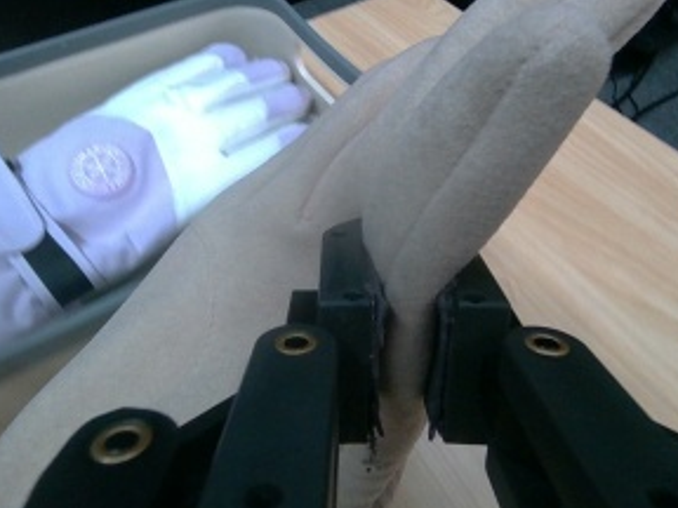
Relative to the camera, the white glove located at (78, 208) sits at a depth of 24.8 cm.
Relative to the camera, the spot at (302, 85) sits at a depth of 32.8 cm.
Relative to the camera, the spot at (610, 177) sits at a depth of 35.4 cm.
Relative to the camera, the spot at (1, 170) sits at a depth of 24.7 cm.
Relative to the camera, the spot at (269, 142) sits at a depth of 28.4 cm.
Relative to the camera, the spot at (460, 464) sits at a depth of 24.5 cm.
